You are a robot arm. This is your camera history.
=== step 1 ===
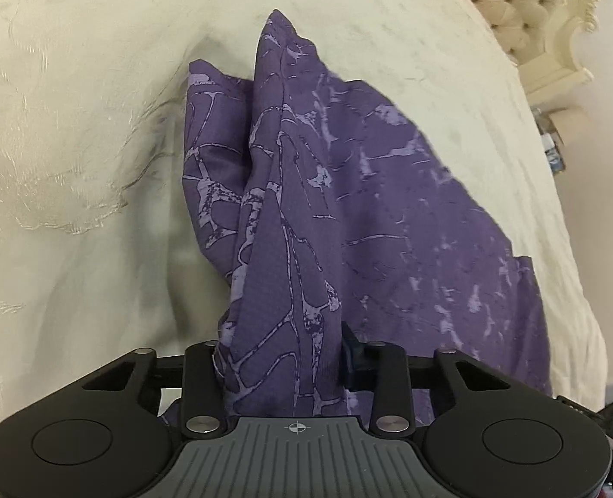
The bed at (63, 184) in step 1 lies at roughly 4.5 in from the camera.
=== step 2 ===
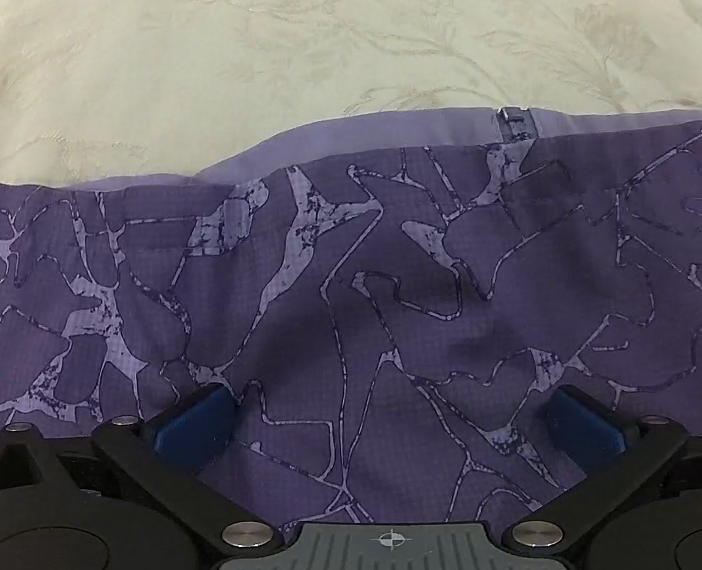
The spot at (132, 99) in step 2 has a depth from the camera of 7.1 in.
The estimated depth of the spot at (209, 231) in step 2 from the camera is 6.5 in.
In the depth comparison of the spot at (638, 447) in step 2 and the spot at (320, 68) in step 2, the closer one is the spot at (638, 447) in step 2.
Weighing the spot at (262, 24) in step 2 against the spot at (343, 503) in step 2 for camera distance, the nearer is the spot at (343, 503) in step 2.
